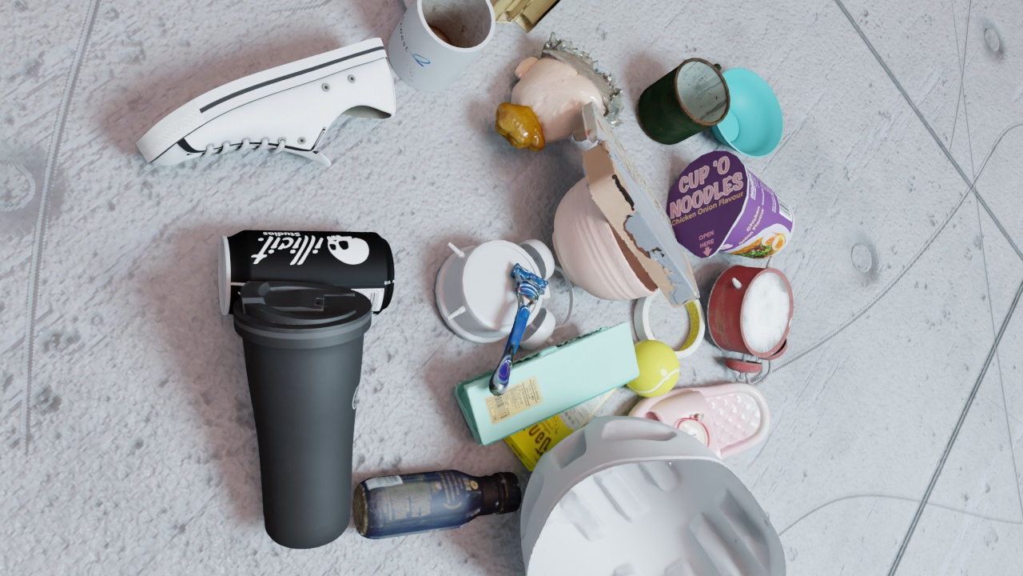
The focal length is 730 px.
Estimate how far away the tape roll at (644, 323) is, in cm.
88.5
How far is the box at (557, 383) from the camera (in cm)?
74.1
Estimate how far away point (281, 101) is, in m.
0.642
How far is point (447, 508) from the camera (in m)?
0.676
